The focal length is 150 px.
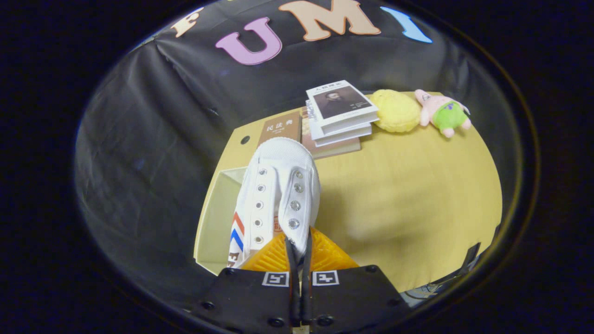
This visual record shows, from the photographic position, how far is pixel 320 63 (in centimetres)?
51.6

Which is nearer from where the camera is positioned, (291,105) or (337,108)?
(337,108)

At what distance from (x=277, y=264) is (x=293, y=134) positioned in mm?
473

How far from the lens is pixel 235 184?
1.204ft

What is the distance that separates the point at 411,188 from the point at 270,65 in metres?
0.812

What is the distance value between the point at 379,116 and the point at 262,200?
39.9cm

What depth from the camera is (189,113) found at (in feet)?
2.153

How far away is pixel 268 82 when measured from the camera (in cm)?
64.5

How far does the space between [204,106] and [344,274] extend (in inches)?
42.82

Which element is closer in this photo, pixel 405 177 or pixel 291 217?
pixel 291 217

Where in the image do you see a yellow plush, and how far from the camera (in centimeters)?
[396,110], 32.1 centimeters

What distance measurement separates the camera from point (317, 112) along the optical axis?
40.7 cm

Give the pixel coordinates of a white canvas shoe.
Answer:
(274, 195)

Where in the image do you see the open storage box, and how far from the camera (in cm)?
(215, 218), 29.9 cm

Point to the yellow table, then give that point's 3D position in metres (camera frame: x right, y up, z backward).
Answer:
(417, 195), at (0.282, -0.061, -0.288)

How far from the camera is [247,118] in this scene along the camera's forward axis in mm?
884

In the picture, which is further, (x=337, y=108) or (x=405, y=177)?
(x=337, y=108)

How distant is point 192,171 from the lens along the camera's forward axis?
0.715m

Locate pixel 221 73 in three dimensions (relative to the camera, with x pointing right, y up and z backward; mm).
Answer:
(-438, 628, -572)

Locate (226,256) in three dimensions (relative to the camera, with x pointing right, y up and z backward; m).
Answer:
(-0.186, -0.238, -0.288)

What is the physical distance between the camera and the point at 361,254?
0.914 feet
